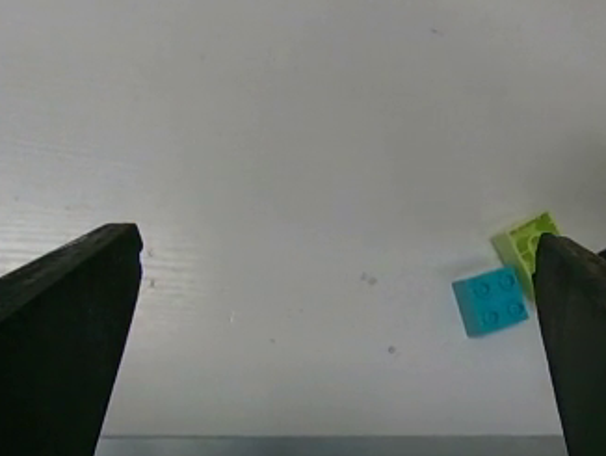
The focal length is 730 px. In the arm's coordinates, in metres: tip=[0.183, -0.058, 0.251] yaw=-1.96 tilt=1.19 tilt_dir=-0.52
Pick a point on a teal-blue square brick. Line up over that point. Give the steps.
Teal-blue square brick: at (493, 304)
Where the gripper would land: (205, 324)
Error right in the image ~ 0.154 m
Error up in the image ~ 0.015 m
Image right, in the arm's axes = (cos(yaw), sin(yaw)) = (cos(-1.96), sin(-1.96)) = (-0.379, -0.925)
Image up, in the arm's axes = (-sin(yaw), cos(yaw)) = (0.925, -0.379)
Move = error right * image right + error up * image up = 0.154 * (-0.379, -0.925) + 0.015 * (0.925, -0.379) = (-0.044, -0.148) m
Goal = tip + move = (0.183, -0.058) + (-0.044, -0.148) = (0.139, -0.206) m
Length of the move = sqrt((-0.044)**2 + (-0.148)**2) = 0.154 m
Lined up to begin with (within 0.02 m)? 0.154 >= 0.02, so no
